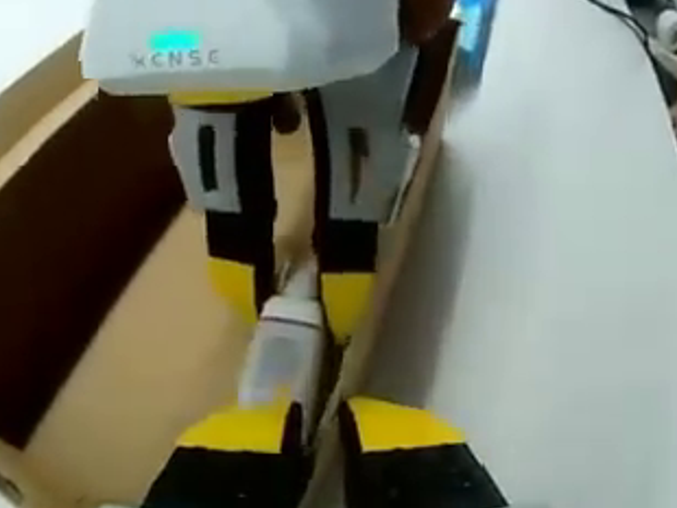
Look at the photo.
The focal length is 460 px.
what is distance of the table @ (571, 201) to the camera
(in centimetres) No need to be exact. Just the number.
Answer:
27
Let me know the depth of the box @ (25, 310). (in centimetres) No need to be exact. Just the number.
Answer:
17
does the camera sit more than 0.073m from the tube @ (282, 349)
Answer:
yes
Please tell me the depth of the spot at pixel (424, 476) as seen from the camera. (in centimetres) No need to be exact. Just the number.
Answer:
8
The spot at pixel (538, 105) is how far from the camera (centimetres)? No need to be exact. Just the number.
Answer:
33
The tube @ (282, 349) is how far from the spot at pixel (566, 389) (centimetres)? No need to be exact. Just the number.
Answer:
14
